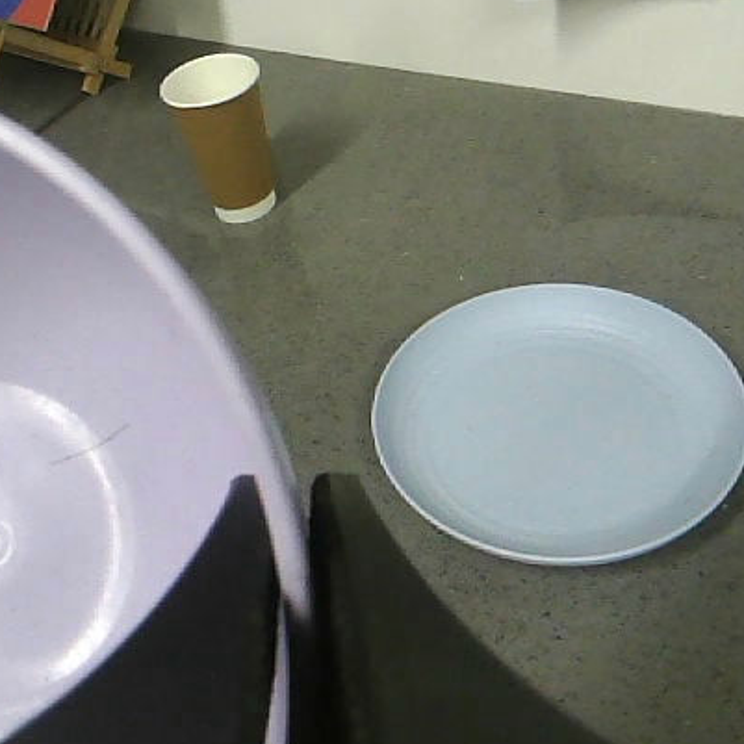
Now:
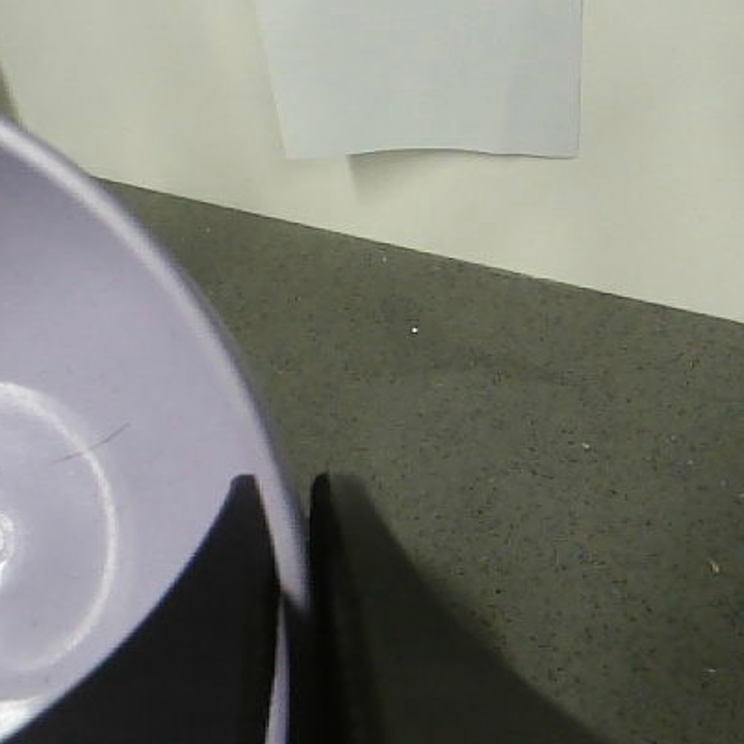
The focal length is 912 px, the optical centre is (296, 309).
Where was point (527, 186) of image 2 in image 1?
[730, 24]
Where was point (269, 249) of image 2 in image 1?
[470, 101]
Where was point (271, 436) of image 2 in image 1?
moved
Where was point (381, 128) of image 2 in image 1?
out of view
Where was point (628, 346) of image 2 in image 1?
out of view
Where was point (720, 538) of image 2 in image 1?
out of view
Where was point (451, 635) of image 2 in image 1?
on the gripper
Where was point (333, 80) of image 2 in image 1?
out of view
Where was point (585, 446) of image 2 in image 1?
out of view
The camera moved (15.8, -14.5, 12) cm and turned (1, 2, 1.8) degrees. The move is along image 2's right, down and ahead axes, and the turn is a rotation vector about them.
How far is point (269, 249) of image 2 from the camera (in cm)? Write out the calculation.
In image 1: (470, 101)
Lens distortion: small
With the camera's turn undone = (470, 101) rotated by (-1, -2, -1.8) degrees = (430, 114)
Disparity in x = 430 − 269 = 161 px
Pixels from centre = 430 − 296 = 134 px
Depth = (focal length × move right − pixels from centre × move ahead) ÷ disparity = (912 × 15.8 − 134 × 12) ÷ 161 = (14409.6 − 1608) ÷ 161 = 12801.6 ÷ 161 = 79.5 cm
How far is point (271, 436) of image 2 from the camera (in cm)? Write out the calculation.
In image 1: it moved, so can't triangulate
Depth ≈ 11.0 cm
